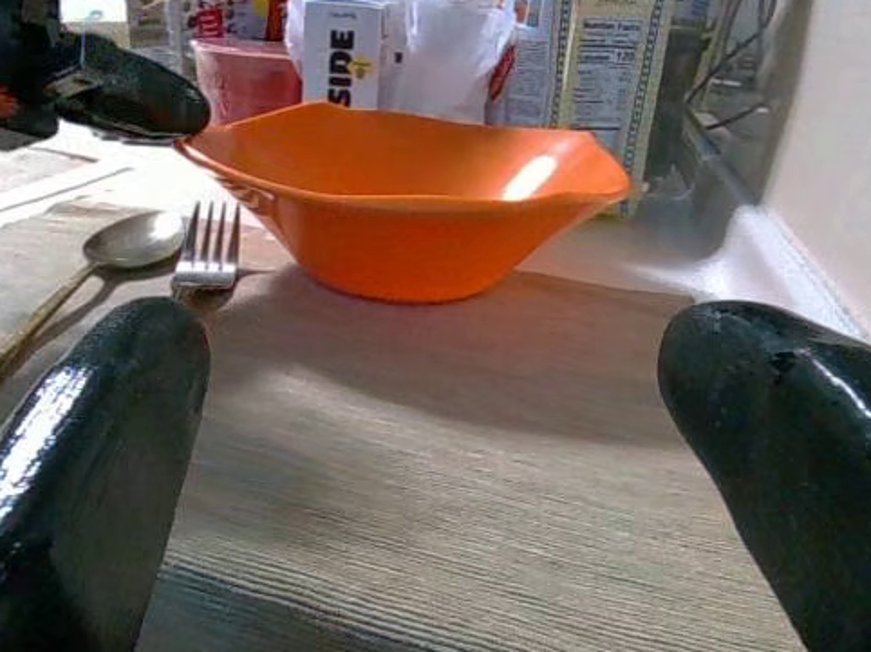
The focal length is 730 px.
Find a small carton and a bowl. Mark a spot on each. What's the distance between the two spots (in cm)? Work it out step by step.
Small carton: at (344, 29), depth ~ 40.8 cm
Bowl: at (396, 206), depth ~ 23.2 cm
Gap across the image ~ 12.4 cm
Depth gap = 40.8 - 23.2 = 17.6 cm
Distance = sqrt(gap across the image**2 + depth gap**2) = sqrt(12.4**2 + 17.6**2) = 21.5 cm
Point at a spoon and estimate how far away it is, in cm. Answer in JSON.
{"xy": [143, 241], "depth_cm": 32.9}
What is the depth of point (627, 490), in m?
0.187
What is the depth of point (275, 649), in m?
0.148
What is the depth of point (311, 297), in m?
0.295
